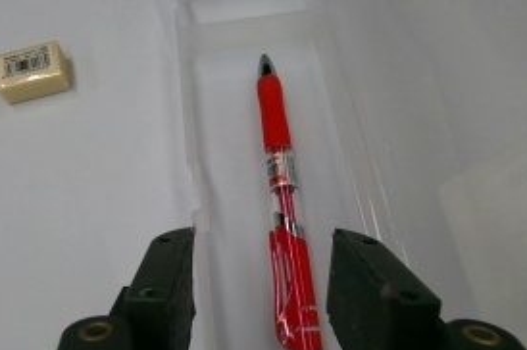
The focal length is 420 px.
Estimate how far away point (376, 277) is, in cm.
7.8
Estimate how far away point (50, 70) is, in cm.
20.2
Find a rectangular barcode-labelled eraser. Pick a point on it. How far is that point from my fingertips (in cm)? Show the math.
Where the fingertips would meet: pixel (253, 255), depth ~ 11.2 cm
Rectangular barcode-labelled eraser: pixel (33, 75), depth ~ 20.1 cm
Forward = object depth - fingertip depth = 20.1 - 11.2 = 8.9 cm
Right of the fingertips ~ -9.9 cm
Down from the fingertips ~ -8.1 cm
Straight-line distance = sqrt(forward**2 + right**2 + down**2) = sqrt(8.9**2 + (-9.9)**2 + (-8.1)**2) = 15.6 cm
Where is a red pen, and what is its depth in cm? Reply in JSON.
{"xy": [293, 287], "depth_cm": 15.9}
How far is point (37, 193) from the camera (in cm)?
19.2
